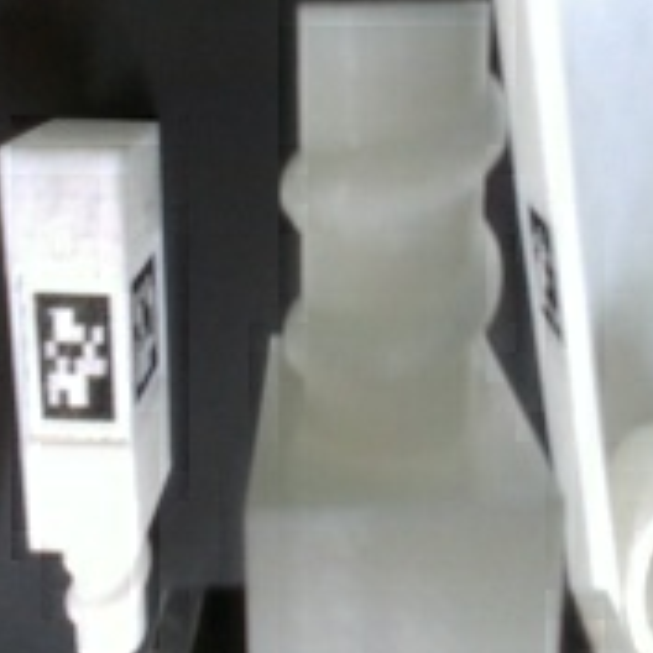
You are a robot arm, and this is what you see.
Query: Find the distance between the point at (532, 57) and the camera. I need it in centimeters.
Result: Roughly 14cm
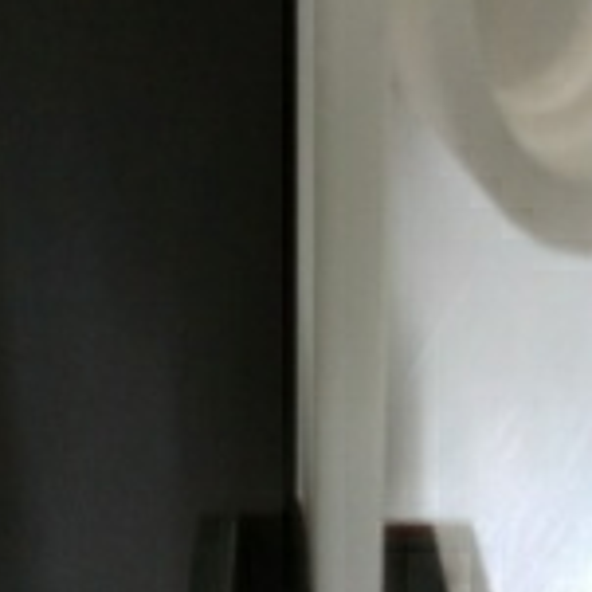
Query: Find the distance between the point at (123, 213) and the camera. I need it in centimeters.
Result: Roughly 10cm
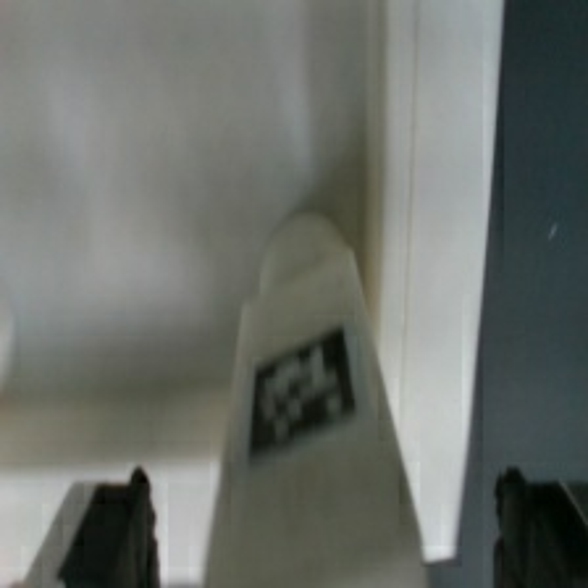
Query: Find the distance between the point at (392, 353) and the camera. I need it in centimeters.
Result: Roughly 12cm
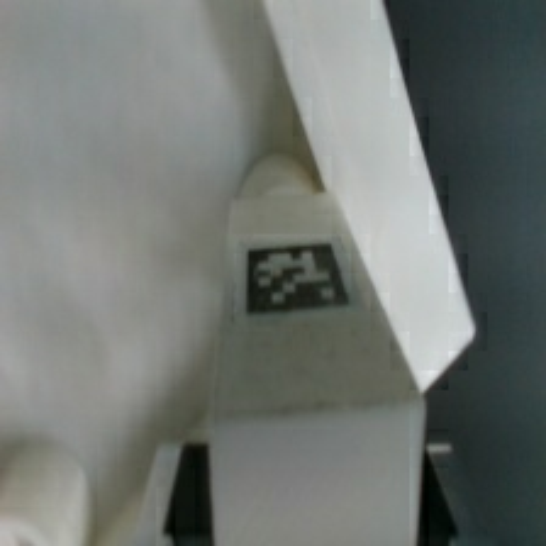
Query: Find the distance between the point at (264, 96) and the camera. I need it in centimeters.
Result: Roughly 13cm
